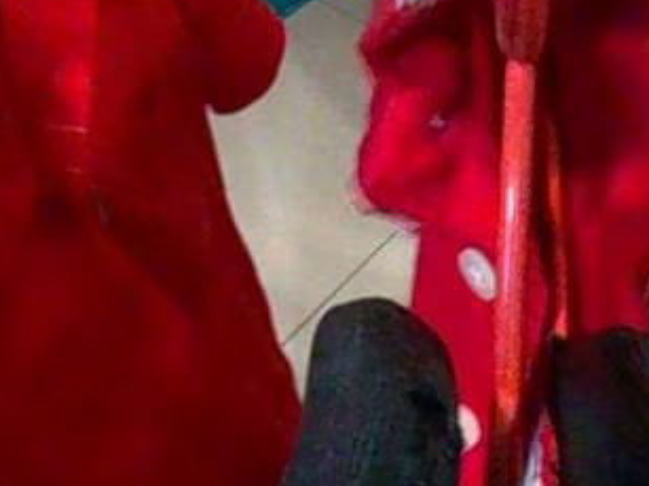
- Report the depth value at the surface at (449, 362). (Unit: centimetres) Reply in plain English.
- The distance from the camera to the surface at (449, 362) is 8.8 centimetres.
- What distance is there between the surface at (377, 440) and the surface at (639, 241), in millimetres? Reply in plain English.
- The estimated distance from the surface at (639, 241) to the surface at (377, 440) is 73 millimetres.
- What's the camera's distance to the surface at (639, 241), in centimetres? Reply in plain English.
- The depth of the surface at (639, 241) is 12.6 centimetres.
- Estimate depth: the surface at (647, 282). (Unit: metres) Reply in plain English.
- Looking through the camera, the surface at (647, 282) is about 0.127 metres away.
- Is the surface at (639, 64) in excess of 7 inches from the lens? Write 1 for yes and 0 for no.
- 0
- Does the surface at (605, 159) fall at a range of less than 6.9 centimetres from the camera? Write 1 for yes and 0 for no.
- 0
